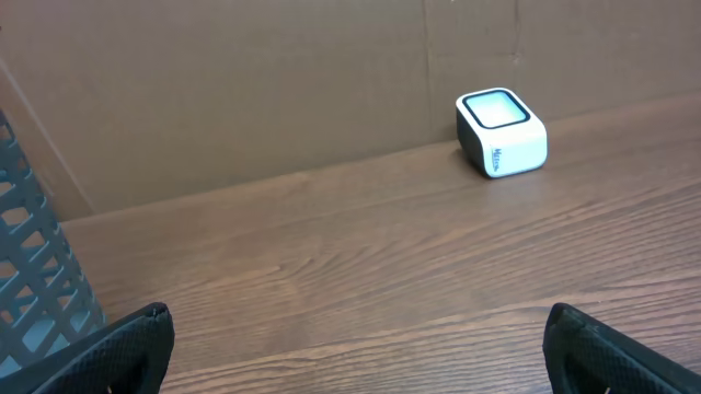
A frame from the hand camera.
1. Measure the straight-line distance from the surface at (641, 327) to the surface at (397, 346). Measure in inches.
Going straight from the surface at (641, 327) to the surface at (397, 346) covers 7.2 inches.
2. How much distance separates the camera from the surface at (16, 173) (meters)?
The distance from the camera to the surface at (16, 173) is 0.242 meters.
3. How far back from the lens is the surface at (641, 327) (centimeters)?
Along the camera's viewing axis, the surface at (641, 327) is 26.1 centimeters out.
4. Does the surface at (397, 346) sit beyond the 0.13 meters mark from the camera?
yes
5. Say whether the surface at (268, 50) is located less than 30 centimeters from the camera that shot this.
no
